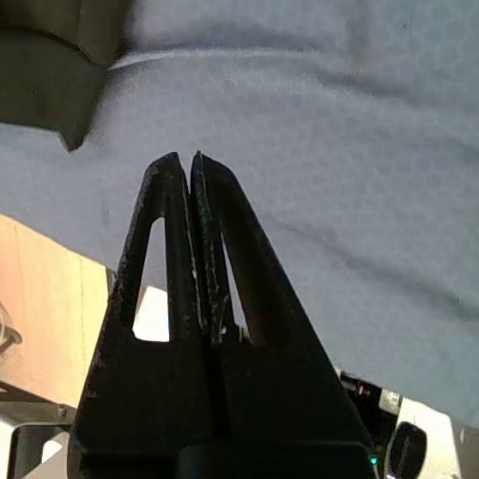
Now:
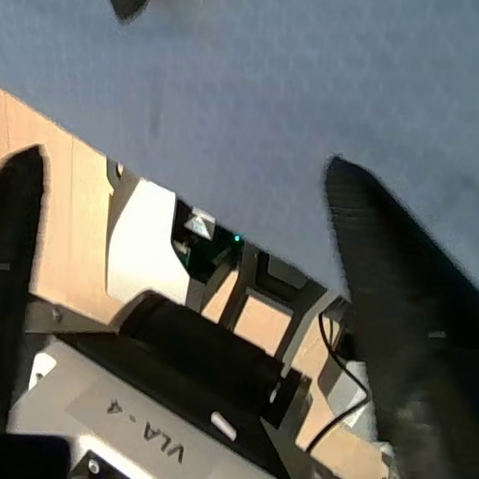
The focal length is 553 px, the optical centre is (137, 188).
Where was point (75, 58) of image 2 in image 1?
[52, 182]
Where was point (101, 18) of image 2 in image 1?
[62, 155]
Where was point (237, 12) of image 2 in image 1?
[131, 140]
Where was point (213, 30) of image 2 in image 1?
[122, 151]
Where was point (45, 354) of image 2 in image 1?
[53, 441]
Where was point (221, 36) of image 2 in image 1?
[127, 154]
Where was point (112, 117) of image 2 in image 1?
[79, 218]
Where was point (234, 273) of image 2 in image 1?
hidden
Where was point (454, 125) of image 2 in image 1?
[246, 182]
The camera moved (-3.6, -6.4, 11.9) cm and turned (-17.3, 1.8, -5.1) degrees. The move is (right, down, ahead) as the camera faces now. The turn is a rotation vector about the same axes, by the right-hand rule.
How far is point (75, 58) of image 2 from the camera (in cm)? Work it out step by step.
In image 1: (52, 182)
Lens distortion: small
Corrected for the turn = (52, 182) rotated by (17.3, -1.8, 5.1) degrees = (38, 0)
Parallax in y = 0 − 58 = -58 px
Pixels from centre = 0 − 188 = -188 px
Depth = (focal length × move down − pixels from centre × move ahead) / parallax = (553 × (-6.4) − (-188) × 11.9) / (-58) = (-3539.2 − (-2237.2)) / (-58) = -1302 / (-58) = 22.4 cm
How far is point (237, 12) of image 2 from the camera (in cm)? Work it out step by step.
In image 1: (131, 140)
Lens distortion: small
Corrected for the turn = (131, 140) rotated by (17.3, -1.8, 5.1) degrees = (125, -39)
Parallax in x = 125 − 237 = -112 px
Pixels from centre = 125 − 137 = -12 px
Depth = (focal length × move right − pixels from centre × move ahead) / parallax = (553 × (-3.6) − (-12) × 11.9) / (-112) = (-1990.8 − (-142.8)) / (-112) = -1848 / (-112) = 16.5 cm
